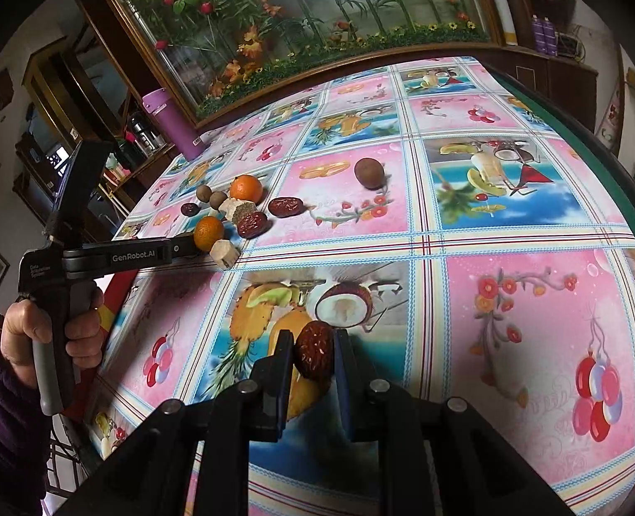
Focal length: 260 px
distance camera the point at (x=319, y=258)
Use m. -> 0.171 m
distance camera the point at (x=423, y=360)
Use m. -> 0.104 m
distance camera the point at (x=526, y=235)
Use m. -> 0.119 m
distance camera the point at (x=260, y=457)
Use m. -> 0.095 m
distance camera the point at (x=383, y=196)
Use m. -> 0.188 m
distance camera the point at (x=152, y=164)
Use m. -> 1.351 m
